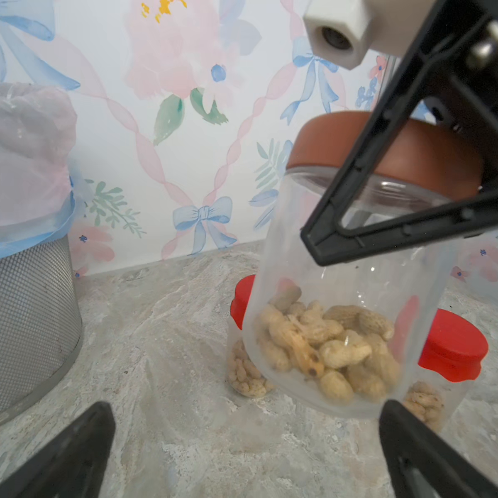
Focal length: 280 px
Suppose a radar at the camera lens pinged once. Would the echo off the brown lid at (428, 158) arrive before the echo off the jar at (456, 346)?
Yes.
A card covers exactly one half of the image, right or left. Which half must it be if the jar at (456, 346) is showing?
Left.
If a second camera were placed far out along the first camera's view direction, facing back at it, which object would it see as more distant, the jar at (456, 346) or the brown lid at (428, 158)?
The brown lid.
